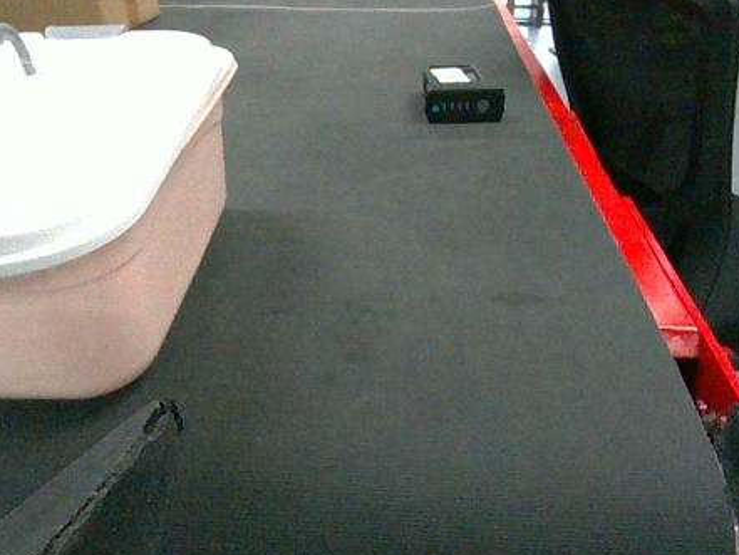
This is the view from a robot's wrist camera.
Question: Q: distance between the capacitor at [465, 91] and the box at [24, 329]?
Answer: My estimate is 62.8cm.

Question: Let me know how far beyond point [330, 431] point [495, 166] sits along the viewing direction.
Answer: 33.6cm farther.

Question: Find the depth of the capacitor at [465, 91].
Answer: 84.6cm.

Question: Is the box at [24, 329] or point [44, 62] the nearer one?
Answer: I'd say the box at [24, 329].

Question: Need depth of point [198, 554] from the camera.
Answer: Somewhere near 36.2cm.

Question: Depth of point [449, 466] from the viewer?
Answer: Roughly 38.2cm.

